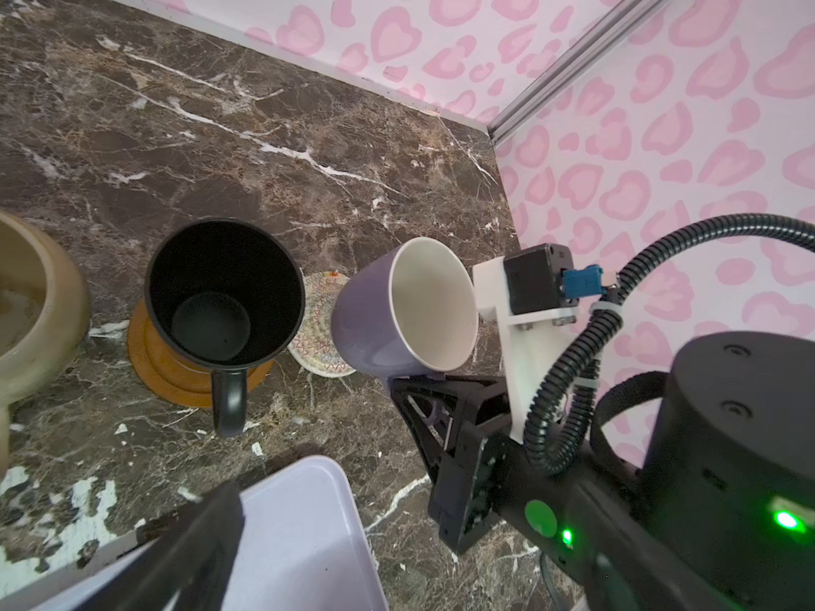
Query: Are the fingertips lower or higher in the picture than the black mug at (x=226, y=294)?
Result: lower
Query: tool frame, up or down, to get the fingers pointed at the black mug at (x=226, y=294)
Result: down
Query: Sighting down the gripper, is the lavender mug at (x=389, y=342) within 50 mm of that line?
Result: yep
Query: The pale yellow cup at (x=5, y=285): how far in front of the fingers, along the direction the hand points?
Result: approximately 141 mm
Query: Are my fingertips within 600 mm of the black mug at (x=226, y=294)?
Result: yep
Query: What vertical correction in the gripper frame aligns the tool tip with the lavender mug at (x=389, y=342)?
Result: 29 mm down
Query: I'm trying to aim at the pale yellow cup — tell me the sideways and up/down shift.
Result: 250 mm to the left, 1 mm up
